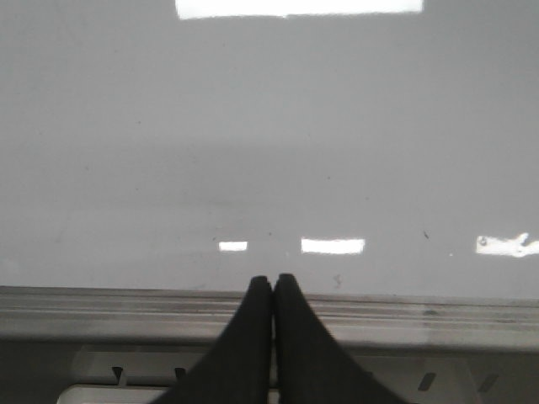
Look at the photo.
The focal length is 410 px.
Q: how far are the fingertips from the board seen at (x=269, y=142)? Report lengths in inches. Answer: About 3 inches.
